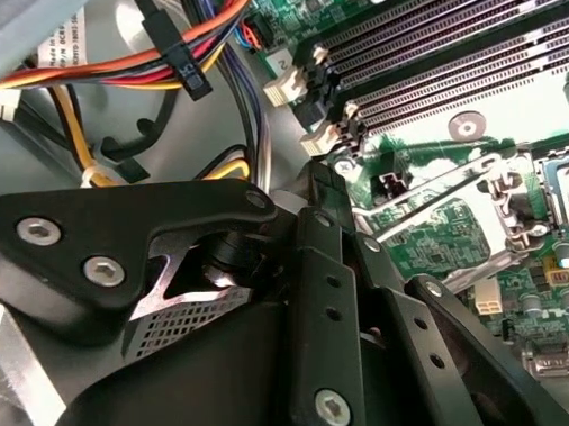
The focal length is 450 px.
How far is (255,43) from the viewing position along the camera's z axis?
4.89 inches

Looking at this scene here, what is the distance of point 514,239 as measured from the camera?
17.1 centimetres

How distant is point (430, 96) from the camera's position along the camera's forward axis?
5.18 inches

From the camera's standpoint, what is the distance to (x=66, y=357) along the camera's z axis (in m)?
0.07

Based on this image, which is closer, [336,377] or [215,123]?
[336,377]

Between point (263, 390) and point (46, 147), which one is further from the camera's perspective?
point (46, 147)

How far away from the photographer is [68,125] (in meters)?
0.13

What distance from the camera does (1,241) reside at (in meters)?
0.07

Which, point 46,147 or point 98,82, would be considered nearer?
point 98,82

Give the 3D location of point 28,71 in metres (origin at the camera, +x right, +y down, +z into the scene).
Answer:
(-0.061, -0.034, 0.107)

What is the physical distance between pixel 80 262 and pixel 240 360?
0.100 feet

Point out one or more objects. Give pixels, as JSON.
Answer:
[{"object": "raised metal load plate", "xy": [448, 209]}]

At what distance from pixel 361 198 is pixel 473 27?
0.256 feet

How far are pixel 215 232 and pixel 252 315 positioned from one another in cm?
2.8

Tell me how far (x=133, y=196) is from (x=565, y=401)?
0.789ft

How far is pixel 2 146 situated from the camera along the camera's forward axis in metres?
0.17

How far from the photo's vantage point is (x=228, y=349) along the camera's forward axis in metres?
0.07

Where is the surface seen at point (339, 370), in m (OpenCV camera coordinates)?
(0.009, 0.025, 0.071)
